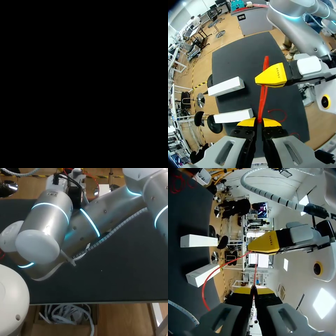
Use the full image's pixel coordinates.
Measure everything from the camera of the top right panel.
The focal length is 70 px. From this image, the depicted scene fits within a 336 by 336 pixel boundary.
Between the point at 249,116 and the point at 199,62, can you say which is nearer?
the point at 249,116

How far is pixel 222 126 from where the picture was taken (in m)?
0.90

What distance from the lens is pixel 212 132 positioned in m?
1.33

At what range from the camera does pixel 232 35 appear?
1788 mm

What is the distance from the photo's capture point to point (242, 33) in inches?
62.82

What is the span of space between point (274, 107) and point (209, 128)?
112.0cm

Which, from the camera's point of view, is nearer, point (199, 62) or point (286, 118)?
point (286, 118)

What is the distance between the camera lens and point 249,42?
660 mm

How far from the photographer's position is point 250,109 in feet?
1.62

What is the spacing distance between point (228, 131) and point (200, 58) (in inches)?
90.99

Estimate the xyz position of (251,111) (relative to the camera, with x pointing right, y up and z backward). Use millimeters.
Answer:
(-6, -194, -493)

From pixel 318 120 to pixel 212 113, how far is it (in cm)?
235.7

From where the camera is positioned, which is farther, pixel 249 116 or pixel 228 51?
pixel 228 51

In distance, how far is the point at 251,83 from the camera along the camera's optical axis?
0.57 meters

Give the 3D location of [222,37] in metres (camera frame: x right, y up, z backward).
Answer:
(-0.990, 1.473, -1.875)

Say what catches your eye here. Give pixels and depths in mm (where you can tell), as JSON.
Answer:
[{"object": "thin red tape", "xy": [261, 101]}, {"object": "dark tabletop", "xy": [248, 52], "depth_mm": 635}]

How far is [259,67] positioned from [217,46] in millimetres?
1911

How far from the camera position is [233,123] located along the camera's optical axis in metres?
0.53
